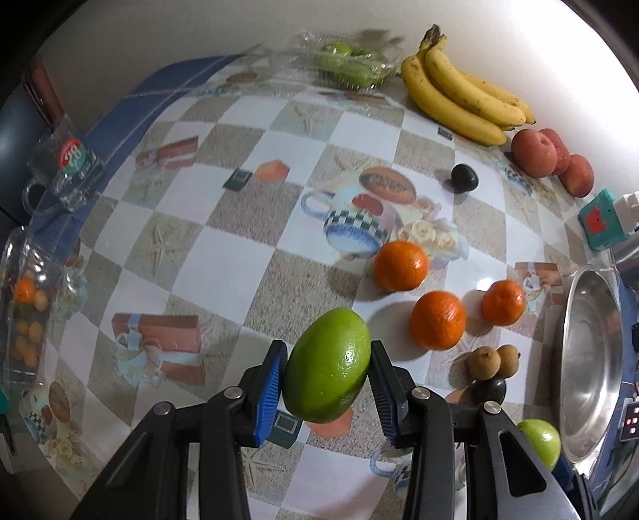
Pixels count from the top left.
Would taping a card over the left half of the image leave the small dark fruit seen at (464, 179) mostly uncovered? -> yes
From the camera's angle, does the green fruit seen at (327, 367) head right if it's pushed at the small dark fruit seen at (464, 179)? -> yes
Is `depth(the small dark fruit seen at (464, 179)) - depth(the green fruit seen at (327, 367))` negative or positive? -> positive
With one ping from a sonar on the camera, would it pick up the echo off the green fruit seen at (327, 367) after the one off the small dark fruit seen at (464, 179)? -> no
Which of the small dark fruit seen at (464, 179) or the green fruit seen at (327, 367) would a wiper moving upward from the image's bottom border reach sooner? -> the green fruit
